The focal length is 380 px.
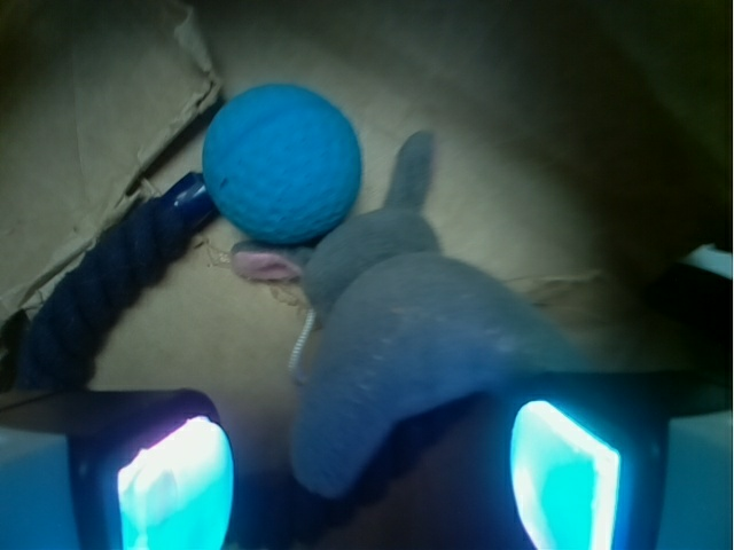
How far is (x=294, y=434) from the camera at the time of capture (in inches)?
2.98

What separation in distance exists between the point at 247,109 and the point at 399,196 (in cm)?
4.4

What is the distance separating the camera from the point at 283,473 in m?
0.117

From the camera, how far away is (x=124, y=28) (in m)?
0.116

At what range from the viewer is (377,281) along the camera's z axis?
7.8cm

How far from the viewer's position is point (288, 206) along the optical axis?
87mm

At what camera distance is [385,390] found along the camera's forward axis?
7.1 cm

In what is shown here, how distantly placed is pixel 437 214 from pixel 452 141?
23 mm

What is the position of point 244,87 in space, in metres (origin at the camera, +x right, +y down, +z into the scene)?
(-0.033, -0.061, 0.118)

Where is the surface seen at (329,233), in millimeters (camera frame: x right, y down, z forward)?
(-5, -12, 99)

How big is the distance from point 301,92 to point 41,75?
10.3 cm

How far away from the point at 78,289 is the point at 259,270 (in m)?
0.051

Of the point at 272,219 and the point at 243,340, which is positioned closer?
the point at 272,219

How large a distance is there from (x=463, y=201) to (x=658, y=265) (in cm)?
6.0

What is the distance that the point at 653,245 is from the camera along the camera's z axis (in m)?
0.104

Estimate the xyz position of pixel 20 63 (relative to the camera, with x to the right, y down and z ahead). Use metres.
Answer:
(-0.117, -0.078, 0.119)

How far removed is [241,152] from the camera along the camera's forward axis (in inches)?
3.25

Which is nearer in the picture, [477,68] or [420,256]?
[420,256]

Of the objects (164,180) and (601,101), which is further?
(164,180)

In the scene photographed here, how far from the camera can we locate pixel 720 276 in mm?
91

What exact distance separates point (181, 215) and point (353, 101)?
0.206ft
